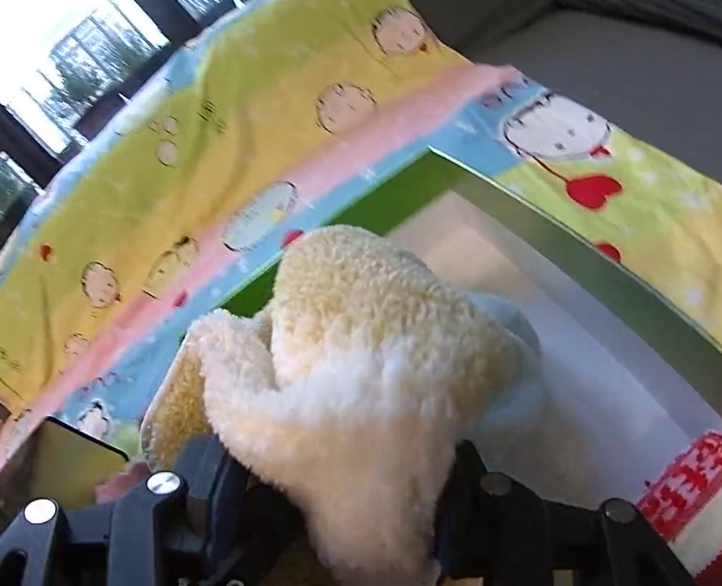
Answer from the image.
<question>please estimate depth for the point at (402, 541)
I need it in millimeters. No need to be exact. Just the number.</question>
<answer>79</answer>
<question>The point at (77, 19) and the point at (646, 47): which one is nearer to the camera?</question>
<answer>point at (646, 47)</answer>
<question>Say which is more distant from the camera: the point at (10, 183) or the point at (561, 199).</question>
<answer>point at (10, 183)</answer>
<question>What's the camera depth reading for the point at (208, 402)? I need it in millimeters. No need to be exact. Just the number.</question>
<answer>94</answer>
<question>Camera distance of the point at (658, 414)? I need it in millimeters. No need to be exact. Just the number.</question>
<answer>152</answer>
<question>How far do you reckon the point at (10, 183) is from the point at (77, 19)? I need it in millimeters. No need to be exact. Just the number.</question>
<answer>549</answer>
